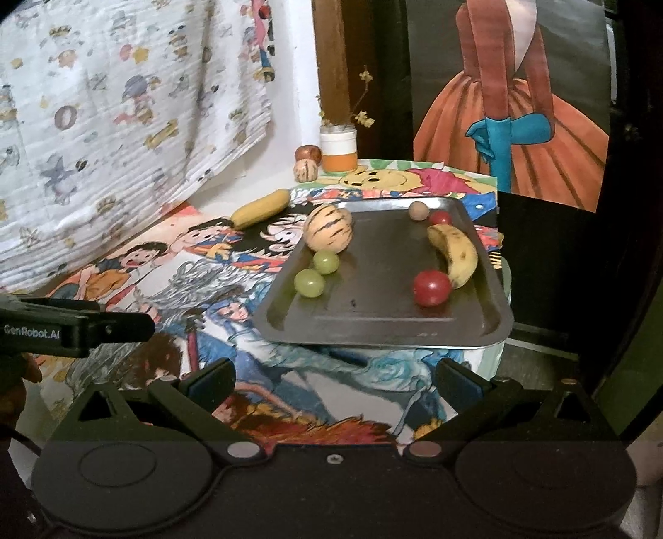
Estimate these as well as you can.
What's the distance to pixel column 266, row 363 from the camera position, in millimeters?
218 mm
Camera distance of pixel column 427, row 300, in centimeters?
24.0 cm
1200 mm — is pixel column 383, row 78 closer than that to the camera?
yes
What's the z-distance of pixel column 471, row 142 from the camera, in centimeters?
76.7 cm
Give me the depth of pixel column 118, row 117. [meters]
0.315 m
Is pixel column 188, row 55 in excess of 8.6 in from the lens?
yes
